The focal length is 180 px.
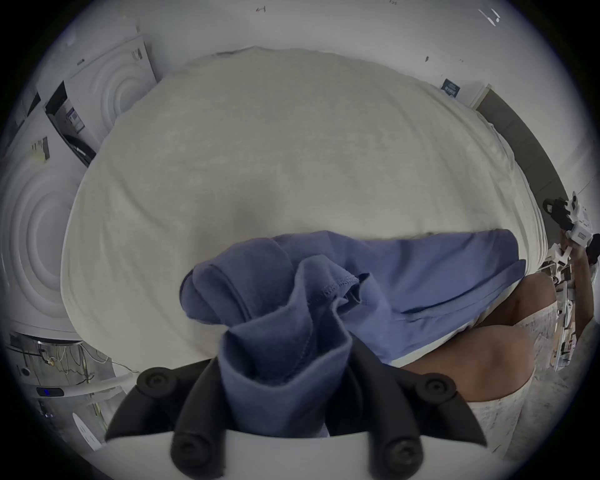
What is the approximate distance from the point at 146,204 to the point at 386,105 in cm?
55.3

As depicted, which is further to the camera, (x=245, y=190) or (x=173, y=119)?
(x=173, y=119)

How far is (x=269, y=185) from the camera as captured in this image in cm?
22.0

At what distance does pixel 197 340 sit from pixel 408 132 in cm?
52.1

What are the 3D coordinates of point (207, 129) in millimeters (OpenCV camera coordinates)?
(-167, -200, 249)

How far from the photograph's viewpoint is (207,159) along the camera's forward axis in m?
0.227

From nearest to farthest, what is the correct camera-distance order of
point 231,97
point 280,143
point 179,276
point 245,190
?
point 179,276 → point 245,190 → point 280,143 → point 231,97

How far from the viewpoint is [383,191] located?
0.771ft

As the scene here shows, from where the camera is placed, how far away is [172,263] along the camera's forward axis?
17.8 cm

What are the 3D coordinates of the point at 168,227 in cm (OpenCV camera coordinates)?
(-17.3, -1.7, 19.1)

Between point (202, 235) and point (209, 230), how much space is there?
0.011 metres

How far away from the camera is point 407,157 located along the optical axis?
268 mm

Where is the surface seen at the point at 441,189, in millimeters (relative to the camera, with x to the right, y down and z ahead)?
(265, -95, 256)

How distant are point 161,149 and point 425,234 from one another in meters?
0.468

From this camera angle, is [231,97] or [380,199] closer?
[380,199]

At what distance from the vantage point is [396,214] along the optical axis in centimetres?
22.5

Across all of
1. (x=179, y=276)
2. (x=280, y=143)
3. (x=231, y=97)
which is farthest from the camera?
(x=231, y=97)

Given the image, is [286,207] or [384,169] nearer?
[286,207]

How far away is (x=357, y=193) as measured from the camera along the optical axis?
22.9 centimetres

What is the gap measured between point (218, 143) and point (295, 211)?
0.176 m

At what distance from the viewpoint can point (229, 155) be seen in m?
0.232

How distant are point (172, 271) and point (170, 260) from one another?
1.4 cm

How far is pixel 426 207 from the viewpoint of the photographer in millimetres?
237
